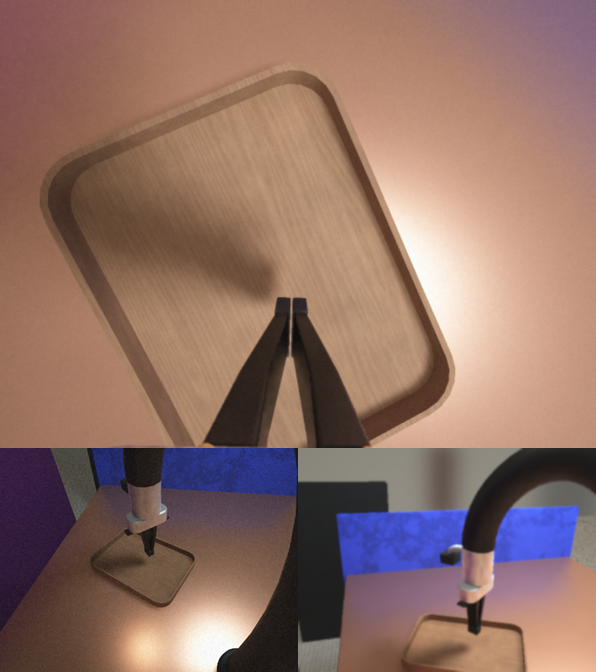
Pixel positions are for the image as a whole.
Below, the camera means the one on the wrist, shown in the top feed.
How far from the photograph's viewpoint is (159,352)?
0.646 feet

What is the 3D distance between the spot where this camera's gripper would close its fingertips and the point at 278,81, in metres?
0.161

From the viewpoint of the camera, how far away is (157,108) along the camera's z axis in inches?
7.59

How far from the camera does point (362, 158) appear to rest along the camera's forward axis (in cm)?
18.6

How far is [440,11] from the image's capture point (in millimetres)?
210

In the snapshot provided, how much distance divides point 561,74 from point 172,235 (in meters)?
0.339

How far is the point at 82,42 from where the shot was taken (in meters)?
0.186

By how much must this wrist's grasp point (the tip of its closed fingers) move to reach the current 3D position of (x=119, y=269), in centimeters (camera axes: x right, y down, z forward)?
(-12.4, -2.6, 2.7)

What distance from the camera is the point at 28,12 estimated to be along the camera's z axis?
18.3cm

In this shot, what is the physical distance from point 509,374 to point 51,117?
1.340 feet

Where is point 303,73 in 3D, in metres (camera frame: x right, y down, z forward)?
(0.004, -0.102, 0.182)

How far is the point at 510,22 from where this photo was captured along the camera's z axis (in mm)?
216

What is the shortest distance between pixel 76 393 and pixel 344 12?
0.345m

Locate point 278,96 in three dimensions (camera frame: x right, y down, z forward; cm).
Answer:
(-1.4, -9.4, 19.8)

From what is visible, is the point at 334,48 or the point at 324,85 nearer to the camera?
the point at 324,85

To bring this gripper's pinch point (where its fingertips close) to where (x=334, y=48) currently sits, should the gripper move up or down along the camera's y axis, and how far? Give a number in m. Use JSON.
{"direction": "up", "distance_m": 0.191}

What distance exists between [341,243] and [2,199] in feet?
0.792

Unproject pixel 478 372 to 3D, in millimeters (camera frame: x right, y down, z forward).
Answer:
(152, 125, 226)

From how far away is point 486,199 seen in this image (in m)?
0.220

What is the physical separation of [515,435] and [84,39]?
46.0 cm

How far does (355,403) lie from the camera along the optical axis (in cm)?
21.3

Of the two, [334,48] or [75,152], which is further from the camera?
[334,48]

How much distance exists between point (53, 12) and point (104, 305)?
0.202 metres

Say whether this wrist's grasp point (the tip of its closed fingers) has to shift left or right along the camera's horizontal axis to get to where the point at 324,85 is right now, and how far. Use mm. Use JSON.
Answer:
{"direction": "right", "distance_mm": 22}
